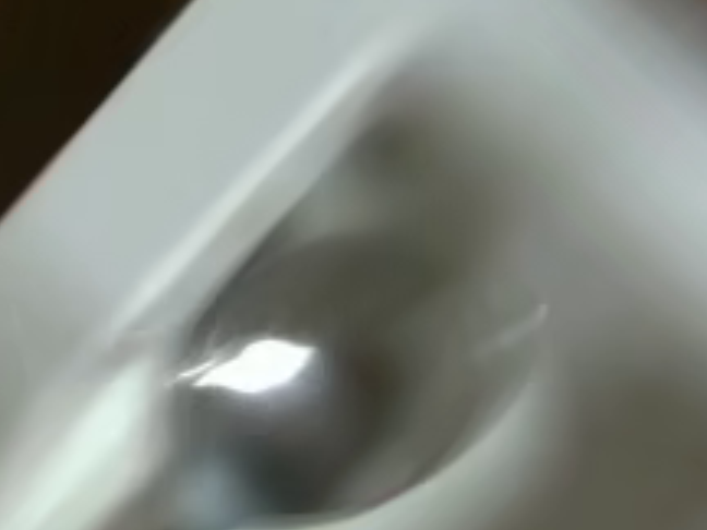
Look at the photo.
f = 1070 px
Q1. Say which is nearer to the lens: point (60, 472) or point (662, 50).
A1. point (662, 50)

Q2. Say which is nearer to the lens: point (600, 521) or point (613, 125).
A2. point (613, 125)

Q3. Say which is nearer to the lens: point (469, 139) or point (11, 247).
A3. point (11, 247)

Q4. Length of the straight line joining point (662, 50) and point (613, 125)? (Unit: centimeters)
A4. 2.0 centimetres

